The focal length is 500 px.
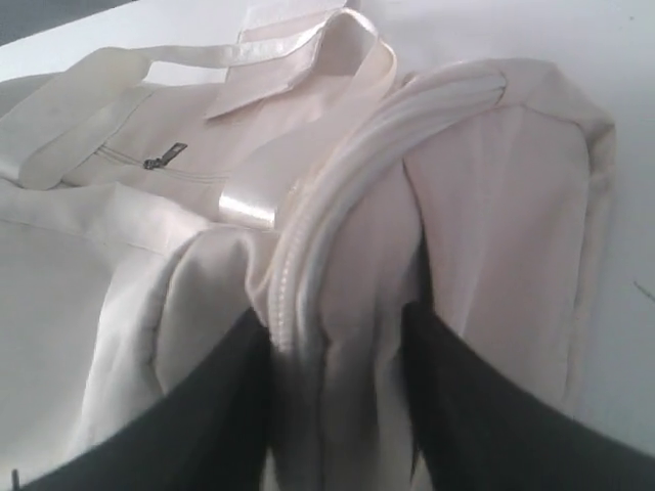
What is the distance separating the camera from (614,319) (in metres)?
0.247

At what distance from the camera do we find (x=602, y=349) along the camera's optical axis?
0.244 metres

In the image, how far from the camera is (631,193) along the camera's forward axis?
0.850 feet

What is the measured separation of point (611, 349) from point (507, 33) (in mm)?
196

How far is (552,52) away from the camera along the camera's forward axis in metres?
0.301

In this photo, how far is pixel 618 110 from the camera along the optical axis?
0.894 feet

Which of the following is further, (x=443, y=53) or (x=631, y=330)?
(x=443, y=53)

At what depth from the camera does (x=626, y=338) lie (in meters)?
0.243

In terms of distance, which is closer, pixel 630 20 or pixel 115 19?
pixel 630 20

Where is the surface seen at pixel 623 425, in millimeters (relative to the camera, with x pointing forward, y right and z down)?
(232, 136, 93)

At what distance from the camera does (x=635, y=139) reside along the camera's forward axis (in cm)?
26.5

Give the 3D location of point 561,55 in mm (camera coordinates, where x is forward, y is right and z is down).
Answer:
(297, 137, -97)

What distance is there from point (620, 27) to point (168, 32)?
412 mm

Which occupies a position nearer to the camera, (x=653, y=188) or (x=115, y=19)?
(x=653, y=188)

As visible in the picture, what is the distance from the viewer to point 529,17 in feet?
1.030

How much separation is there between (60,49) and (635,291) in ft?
2.184

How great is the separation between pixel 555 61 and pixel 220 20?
31.2 cm
